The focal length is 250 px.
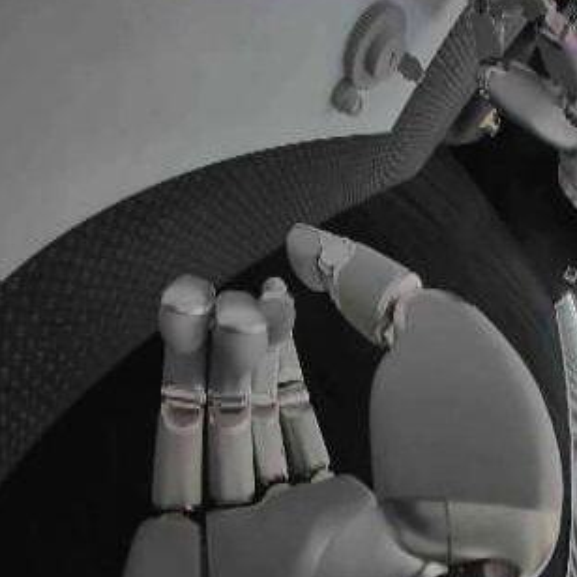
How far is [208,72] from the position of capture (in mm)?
105

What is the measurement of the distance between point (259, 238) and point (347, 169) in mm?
144

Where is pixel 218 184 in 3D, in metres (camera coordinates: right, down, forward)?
(-0.049, -0.058, 0.170)

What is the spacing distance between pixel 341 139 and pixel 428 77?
165 millimetres

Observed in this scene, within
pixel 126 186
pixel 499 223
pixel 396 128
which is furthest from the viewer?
pixel 499 223

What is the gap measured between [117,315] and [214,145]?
117 millimetres

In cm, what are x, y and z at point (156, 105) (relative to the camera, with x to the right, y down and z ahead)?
(-6.1, -6.7, 9.8)

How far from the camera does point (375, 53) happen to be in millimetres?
146

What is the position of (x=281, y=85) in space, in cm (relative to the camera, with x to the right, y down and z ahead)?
(-0.8, -10.2, 14.3)

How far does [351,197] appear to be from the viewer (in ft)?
1.34

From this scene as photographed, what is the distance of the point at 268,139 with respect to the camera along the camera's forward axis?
0.17 metres

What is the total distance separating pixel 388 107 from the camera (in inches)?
10.31

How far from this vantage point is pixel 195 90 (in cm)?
10.8

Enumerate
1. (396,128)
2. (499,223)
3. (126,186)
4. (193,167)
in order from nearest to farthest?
(126,186)
(193,167)
(396,128)
(499,223)

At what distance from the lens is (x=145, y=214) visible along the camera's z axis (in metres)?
0.14

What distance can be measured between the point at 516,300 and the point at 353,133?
206.3cm

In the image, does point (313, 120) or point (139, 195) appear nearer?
point (139, 195)

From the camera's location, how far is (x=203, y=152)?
0.455 ft

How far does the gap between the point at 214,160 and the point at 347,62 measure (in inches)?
4.30

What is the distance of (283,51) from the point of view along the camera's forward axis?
0.407 feet

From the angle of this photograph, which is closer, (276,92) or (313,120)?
(276,92)

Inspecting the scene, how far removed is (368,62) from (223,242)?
0.16m

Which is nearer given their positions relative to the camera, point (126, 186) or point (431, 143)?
point (126, 186)
